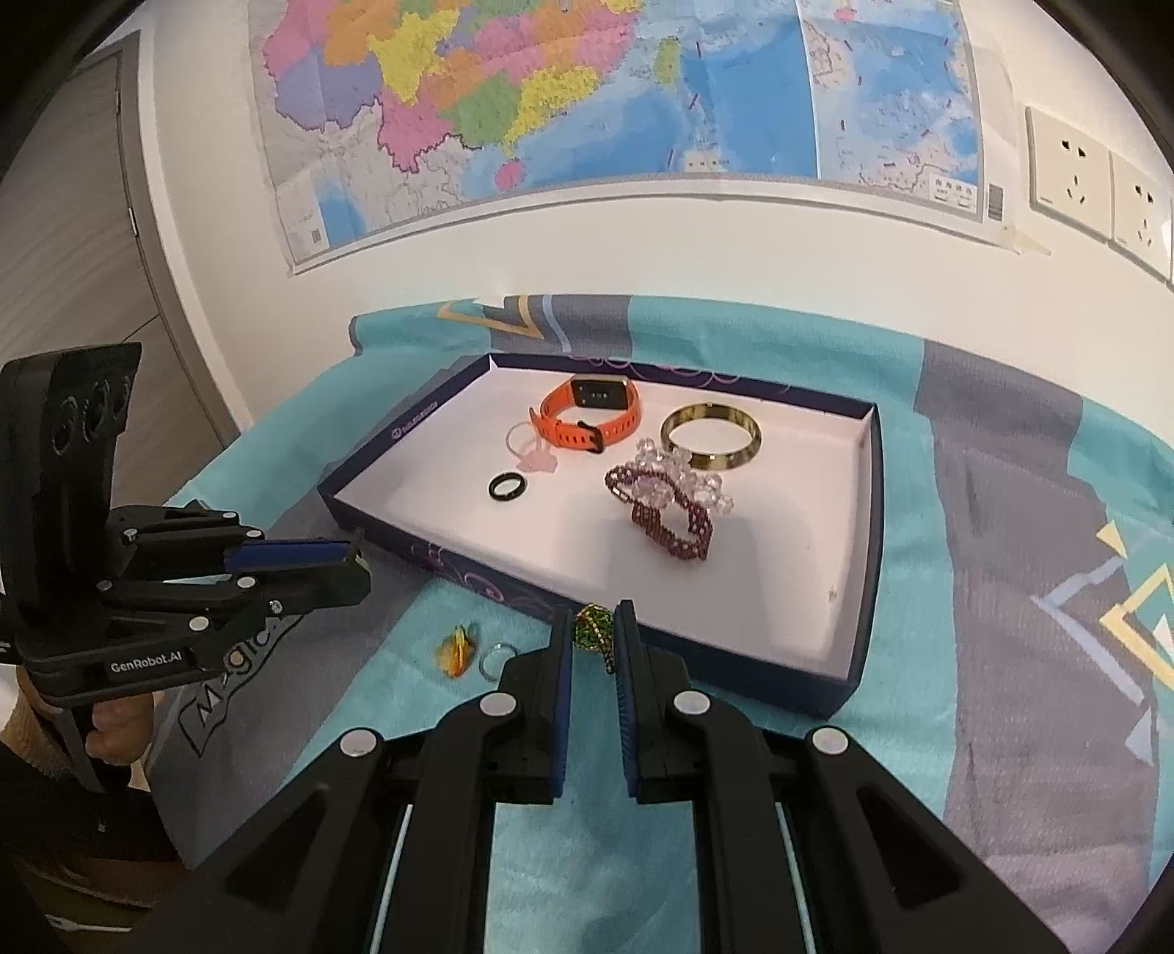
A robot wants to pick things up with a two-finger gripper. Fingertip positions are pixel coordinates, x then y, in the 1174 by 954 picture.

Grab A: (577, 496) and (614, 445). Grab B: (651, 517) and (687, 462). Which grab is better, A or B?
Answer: B

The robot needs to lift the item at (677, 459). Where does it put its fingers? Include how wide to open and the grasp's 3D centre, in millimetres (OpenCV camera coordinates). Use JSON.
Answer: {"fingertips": [[644, 558], [697, 465]], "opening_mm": 72, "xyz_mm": [43, 0, 225]}

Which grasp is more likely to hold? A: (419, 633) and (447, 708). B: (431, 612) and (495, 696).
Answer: B

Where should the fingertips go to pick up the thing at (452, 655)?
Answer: [[440, 622], [474, 693]]

